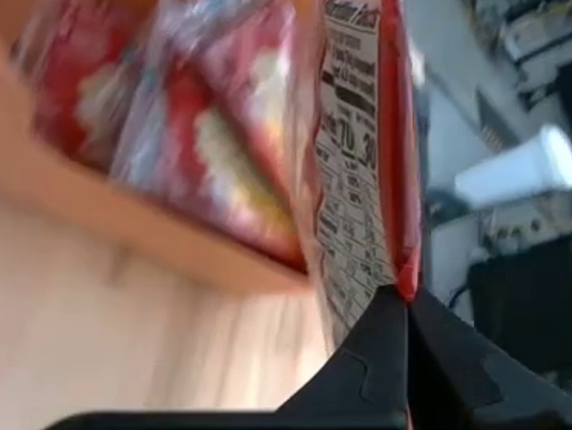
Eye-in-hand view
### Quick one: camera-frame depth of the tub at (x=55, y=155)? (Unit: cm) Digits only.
22

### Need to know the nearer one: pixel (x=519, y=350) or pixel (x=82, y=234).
pixel (x=82, y=234)

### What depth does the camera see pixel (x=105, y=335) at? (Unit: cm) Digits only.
29

